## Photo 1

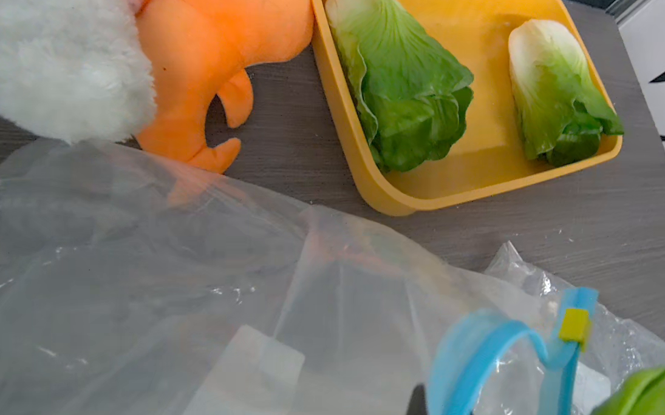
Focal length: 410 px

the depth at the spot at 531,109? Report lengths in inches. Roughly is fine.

16in

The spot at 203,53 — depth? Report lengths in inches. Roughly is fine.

12in

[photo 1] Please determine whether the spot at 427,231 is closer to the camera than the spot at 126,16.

no

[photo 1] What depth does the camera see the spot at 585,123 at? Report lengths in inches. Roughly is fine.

15in

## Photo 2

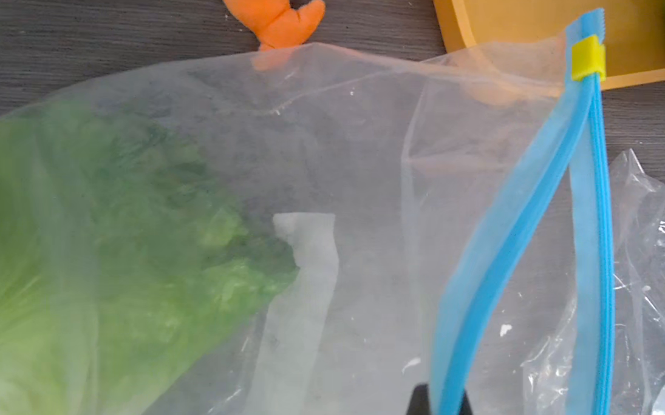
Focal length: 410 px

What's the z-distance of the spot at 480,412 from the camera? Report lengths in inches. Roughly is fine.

11in

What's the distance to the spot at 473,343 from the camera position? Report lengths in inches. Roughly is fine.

3in

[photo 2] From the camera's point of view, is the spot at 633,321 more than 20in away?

no

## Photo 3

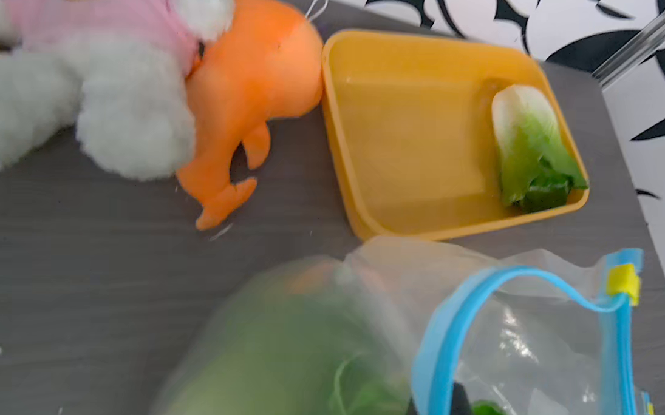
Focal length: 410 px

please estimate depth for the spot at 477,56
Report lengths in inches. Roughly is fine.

21in

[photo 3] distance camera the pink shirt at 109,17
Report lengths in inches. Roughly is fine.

14in

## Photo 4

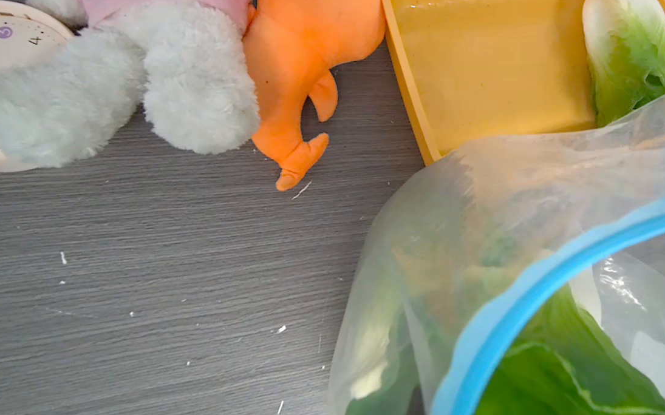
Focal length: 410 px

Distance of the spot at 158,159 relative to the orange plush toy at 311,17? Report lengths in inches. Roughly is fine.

7in

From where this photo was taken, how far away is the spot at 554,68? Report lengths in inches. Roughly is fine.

17in

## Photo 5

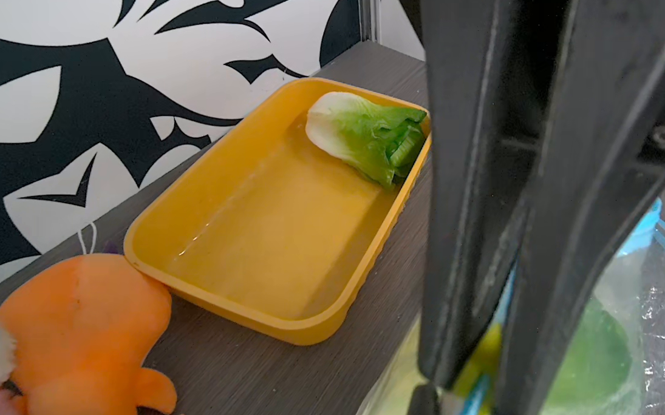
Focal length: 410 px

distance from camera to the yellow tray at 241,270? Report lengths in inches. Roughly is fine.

20in

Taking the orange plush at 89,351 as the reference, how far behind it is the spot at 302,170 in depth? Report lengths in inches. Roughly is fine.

8in

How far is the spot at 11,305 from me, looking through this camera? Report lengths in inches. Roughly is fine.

16in

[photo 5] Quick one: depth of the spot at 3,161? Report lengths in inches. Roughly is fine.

20in

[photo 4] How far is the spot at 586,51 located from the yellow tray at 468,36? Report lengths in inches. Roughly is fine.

5in

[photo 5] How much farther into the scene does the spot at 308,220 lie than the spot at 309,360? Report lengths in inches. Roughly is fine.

4in

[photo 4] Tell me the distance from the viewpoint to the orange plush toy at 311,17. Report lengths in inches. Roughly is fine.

14in

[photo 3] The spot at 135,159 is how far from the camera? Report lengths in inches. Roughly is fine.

12in

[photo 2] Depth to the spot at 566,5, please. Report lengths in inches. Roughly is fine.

12in

